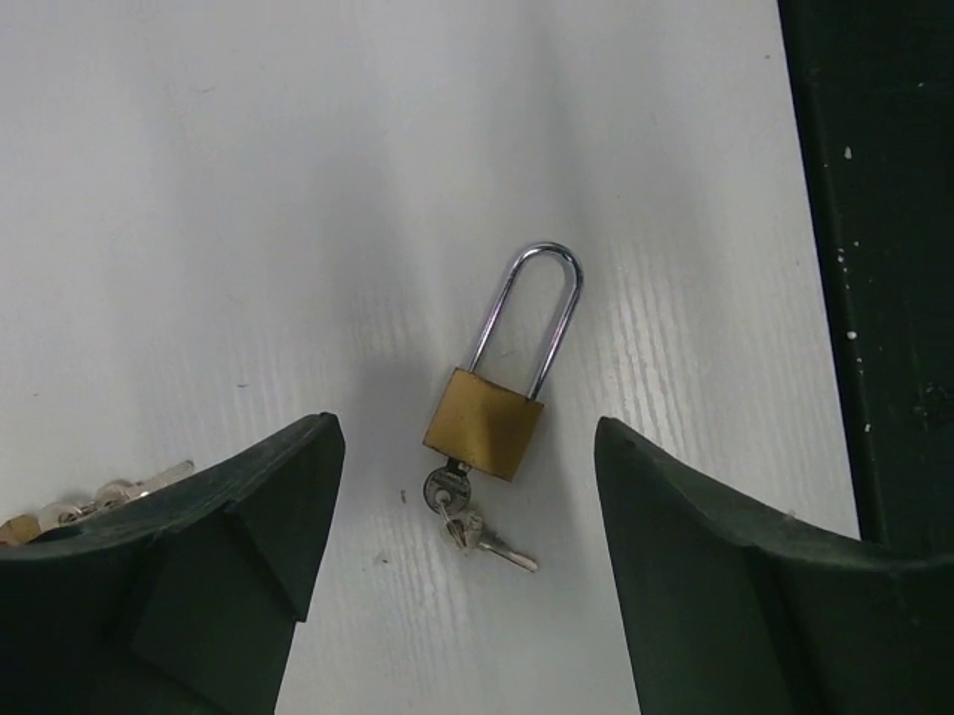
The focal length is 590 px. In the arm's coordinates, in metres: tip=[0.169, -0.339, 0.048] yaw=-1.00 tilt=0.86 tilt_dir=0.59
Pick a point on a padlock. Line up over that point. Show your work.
Padlock: pixel (482, 423)
Spot straight below the gripper: (470, 414)
Gap right in the image ~ 0.003 m
Gap up in the image ~ -0.003 m
Image right, in the arm's axes = (cos(yaw), sin(yaw)) = (cos(-1.00), sin(-1.00)) = (0.540, -0.841)
Image up, in the arm's axes = (-sin(yaw), cos(yaw)) = (0.841, 0.540)
Move = gap right * image right + gap up * image up = 0.003 * (0.540, -0.841) + (-0.003) * (0.841, 0.540) = (-0.001, -0.004) m
Target = tip + move = (0.169, -0.339) + (-0.001, -0.004) = (0.168, -0.343) m
Distance to move = sqrt((-0.001)**2 + (-0.004)**2) = 0.004 m
Already lined up (within 0.02 m)? 0.004 < 0.02, so yes
